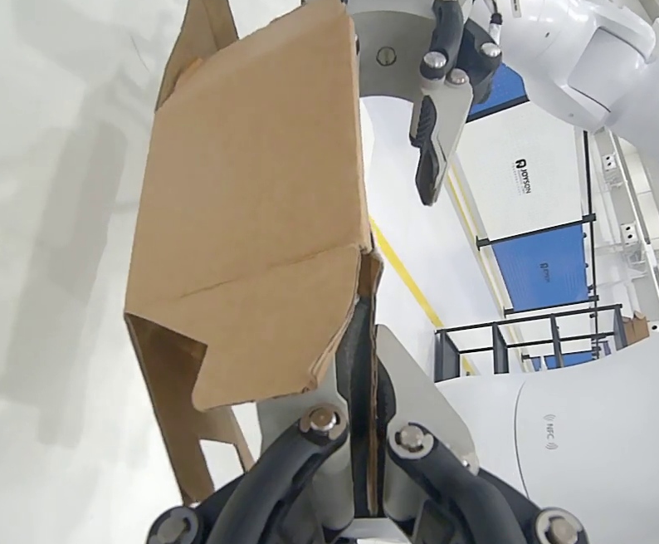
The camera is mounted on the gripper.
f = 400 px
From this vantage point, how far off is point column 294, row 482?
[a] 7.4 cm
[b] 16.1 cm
a

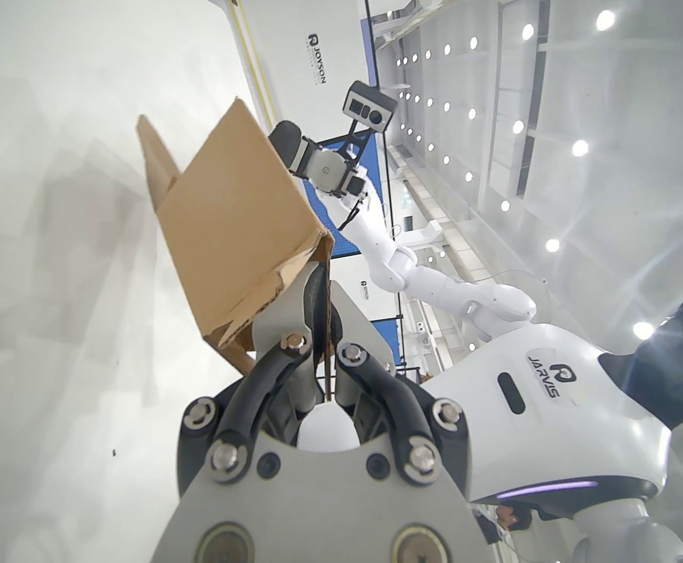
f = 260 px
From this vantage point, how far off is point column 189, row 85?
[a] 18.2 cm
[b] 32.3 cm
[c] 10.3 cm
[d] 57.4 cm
b

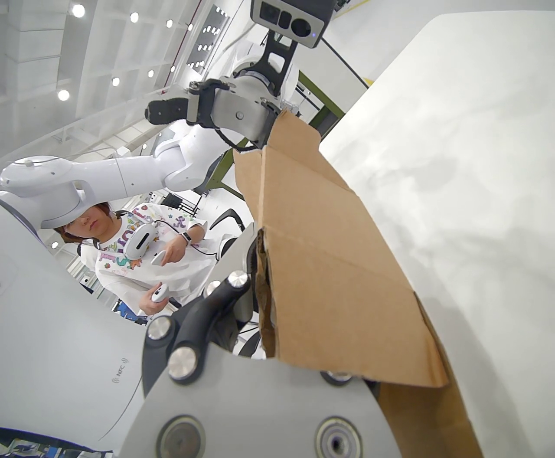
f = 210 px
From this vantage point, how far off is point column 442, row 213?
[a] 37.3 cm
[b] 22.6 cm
b

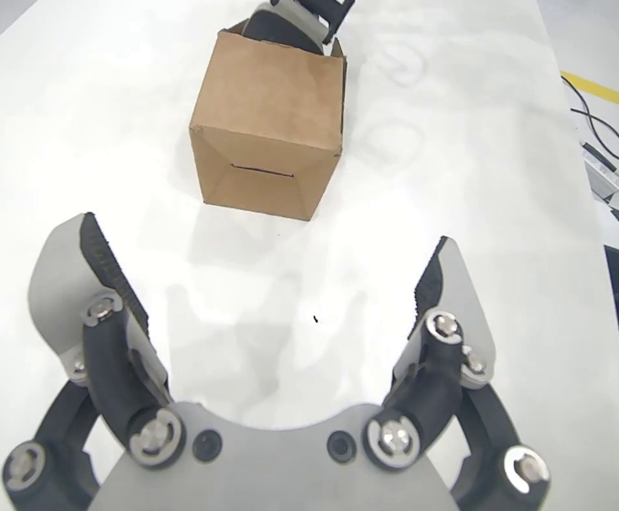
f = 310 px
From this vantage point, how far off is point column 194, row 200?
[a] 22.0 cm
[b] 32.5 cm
a

